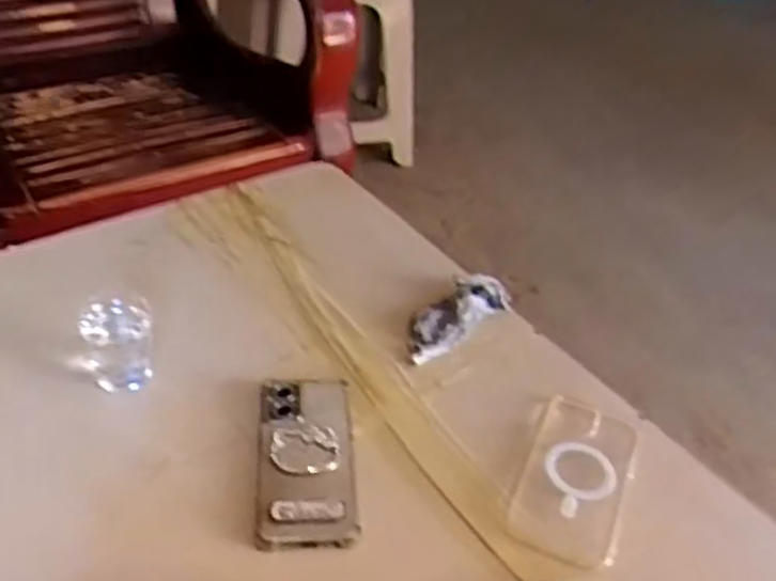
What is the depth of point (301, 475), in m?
0.622
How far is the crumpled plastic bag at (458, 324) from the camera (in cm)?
78.0
